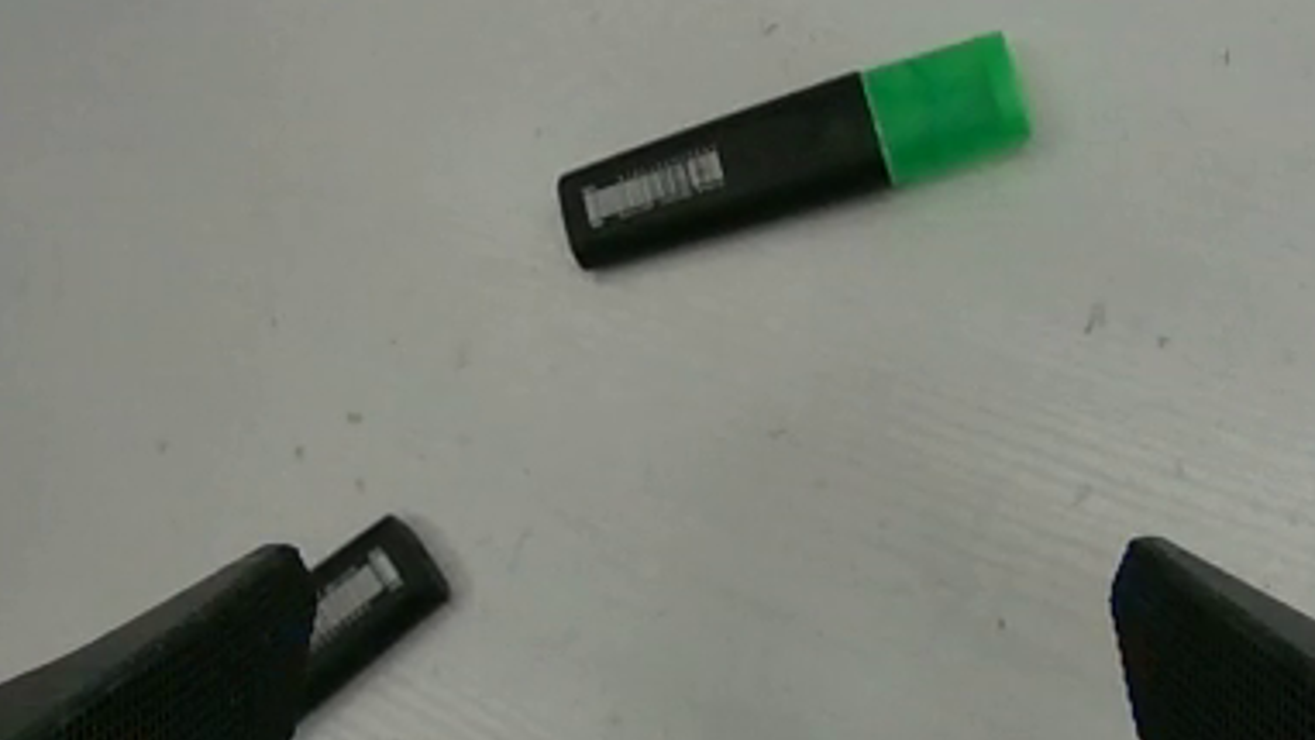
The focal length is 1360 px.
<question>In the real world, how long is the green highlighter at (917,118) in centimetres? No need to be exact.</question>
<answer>10</answer>
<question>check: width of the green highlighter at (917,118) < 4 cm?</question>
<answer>Yes</answer>
